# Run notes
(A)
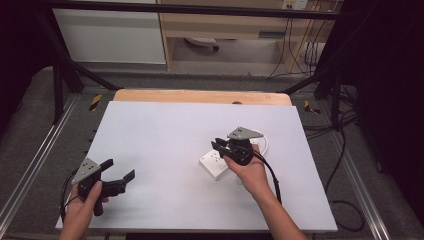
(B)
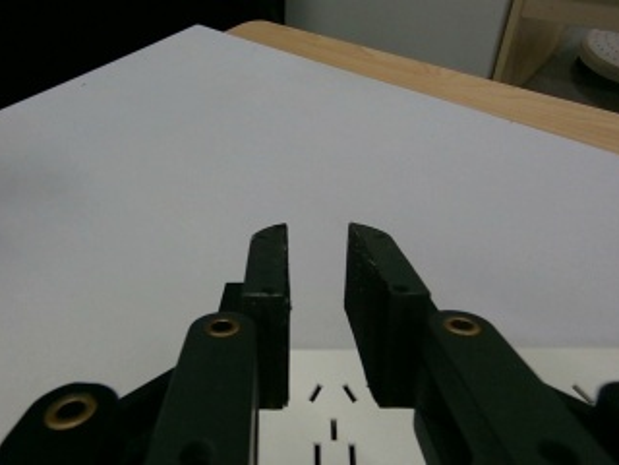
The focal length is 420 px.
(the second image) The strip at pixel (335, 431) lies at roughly 159 mm from the camera.
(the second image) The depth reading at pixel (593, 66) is 1494 mm.
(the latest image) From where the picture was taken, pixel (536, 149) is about 312 mm away.
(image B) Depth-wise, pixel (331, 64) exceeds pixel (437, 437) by 394 mm.
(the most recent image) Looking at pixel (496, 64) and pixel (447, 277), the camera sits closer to pixel (447, 277).
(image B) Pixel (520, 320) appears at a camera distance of 216 mm.
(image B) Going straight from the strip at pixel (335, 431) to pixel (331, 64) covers 405 mm.
